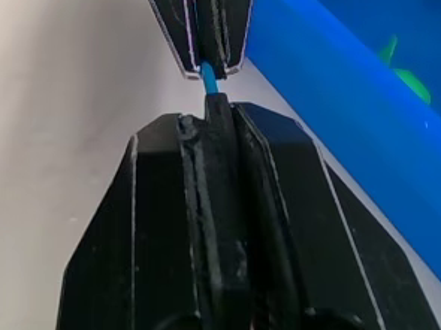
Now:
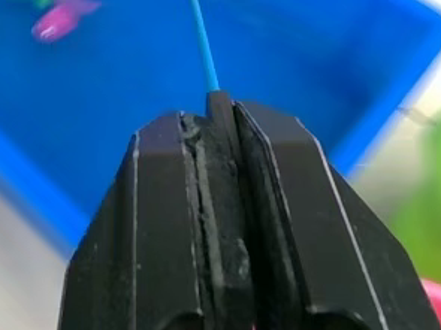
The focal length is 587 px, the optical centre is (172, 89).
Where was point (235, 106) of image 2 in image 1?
on the gripper
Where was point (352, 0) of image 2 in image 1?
out of view
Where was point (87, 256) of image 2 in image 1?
on the gripper
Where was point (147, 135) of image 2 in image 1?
on the gripper
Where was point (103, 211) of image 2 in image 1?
on the gripper
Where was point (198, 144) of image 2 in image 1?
on the gripper
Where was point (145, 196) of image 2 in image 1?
on the gripper
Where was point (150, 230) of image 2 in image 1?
on the gripper
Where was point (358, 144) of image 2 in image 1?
out of view
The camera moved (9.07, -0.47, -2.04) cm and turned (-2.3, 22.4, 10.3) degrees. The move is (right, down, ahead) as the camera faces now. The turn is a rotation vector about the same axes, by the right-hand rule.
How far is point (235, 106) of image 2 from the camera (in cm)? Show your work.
Same point in image 1: it moves with the camera, so can't triangulate
Estimated depth ~ 8.8 cm
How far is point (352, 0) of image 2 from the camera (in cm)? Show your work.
Same point in image 1: out of view, so can't triangulate
Estimated depth ~ 30.2 cm
